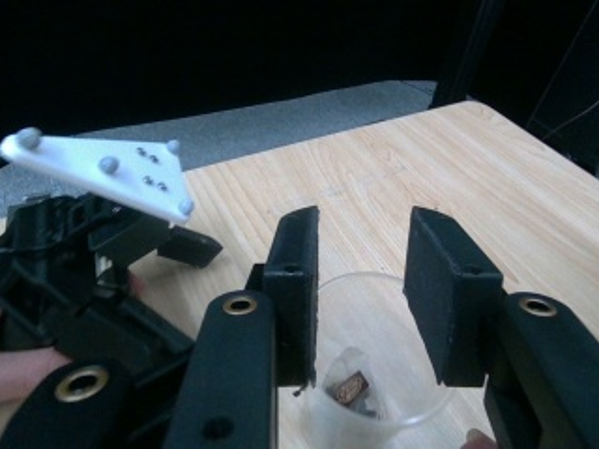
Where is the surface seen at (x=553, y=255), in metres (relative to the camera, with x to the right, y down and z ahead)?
(0.213, 0.026, 0.328)

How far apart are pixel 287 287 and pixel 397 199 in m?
0.31

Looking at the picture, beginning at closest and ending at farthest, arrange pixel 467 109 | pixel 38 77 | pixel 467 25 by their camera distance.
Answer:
pixel 467 109, pixel 38 77, pixel 467 25

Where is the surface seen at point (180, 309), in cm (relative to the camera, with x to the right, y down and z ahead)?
(-7.9, 5.7, 27.8)

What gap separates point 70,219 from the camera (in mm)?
179

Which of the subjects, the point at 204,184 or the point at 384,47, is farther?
the point at 384,47

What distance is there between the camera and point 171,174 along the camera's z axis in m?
0.19

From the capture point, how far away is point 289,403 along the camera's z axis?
9.37 inches

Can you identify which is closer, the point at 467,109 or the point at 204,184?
the point at 204,184

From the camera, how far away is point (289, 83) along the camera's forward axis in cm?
142.3

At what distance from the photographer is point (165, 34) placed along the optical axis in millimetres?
1156

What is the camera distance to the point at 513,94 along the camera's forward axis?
144.0 centimetres

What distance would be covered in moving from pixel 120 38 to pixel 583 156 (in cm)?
145.7

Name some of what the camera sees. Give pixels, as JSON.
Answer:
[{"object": "small brown sachet", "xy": [350, 388]}]

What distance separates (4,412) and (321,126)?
52.34 inches

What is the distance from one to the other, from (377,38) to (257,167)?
4.227 feet

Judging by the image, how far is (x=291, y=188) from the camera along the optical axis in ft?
1.22

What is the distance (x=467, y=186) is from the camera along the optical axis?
0.39 m
